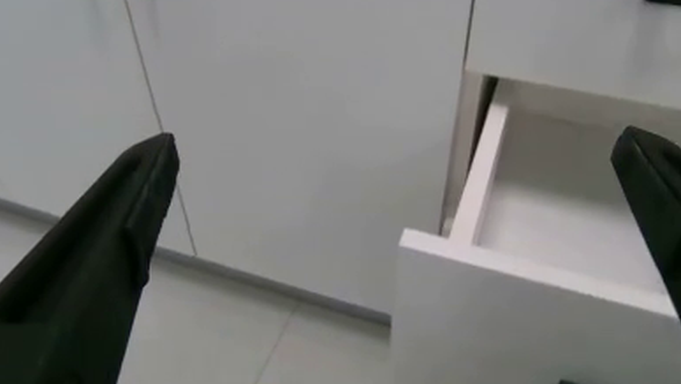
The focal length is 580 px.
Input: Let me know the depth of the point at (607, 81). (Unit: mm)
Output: 509
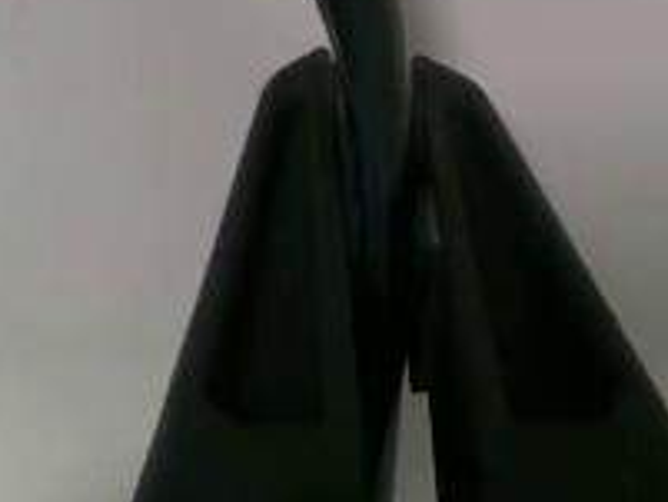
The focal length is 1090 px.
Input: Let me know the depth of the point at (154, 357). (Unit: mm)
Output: 126
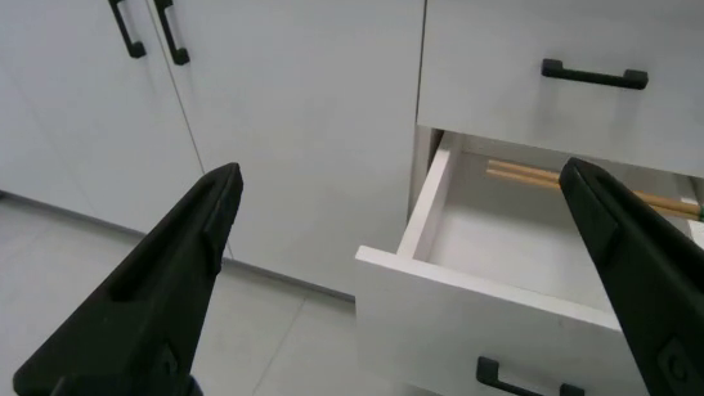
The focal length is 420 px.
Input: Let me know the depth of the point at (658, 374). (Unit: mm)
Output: 84
